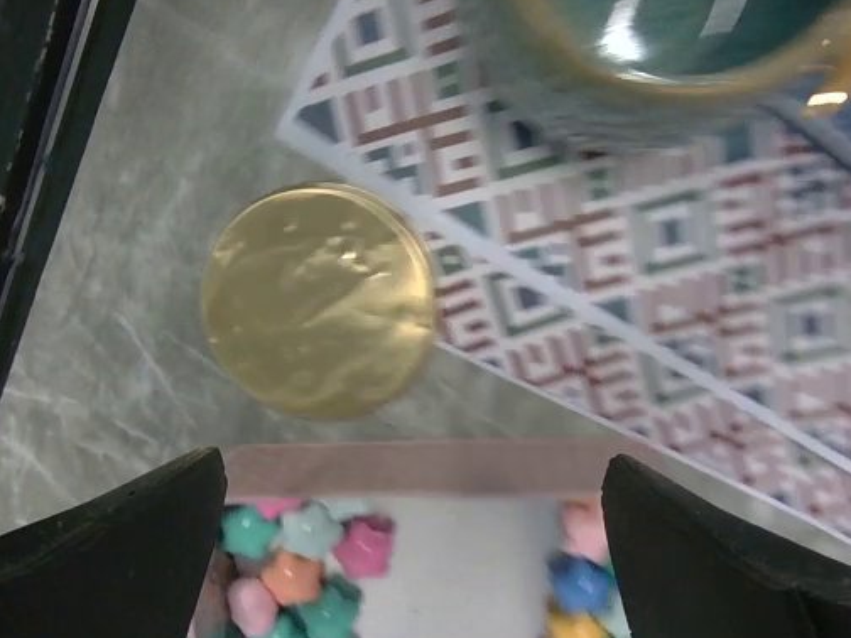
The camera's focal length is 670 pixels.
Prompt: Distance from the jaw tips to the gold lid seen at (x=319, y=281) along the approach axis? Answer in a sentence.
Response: Ignoring sideways offset, the gold lid seen at (x=319, y=281) is ahead of the fingertips along the tool axis by 95 mm.

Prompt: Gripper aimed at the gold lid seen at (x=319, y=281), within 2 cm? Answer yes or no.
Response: No.

